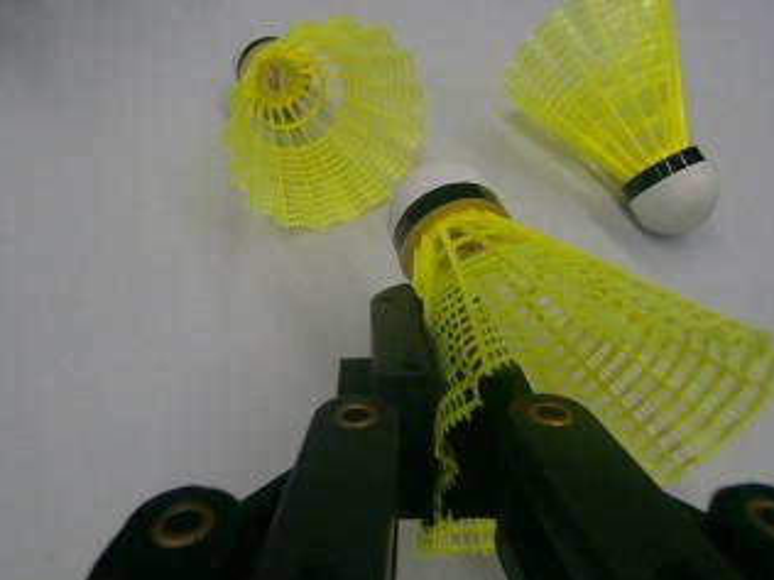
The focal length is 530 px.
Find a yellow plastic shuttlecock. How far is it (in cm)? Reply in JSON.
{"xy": [324, 128], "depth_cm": 19.8}
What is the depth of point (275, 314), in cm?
16.5
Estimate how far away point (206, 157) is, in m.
0.20
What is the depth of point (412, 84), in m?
0.17
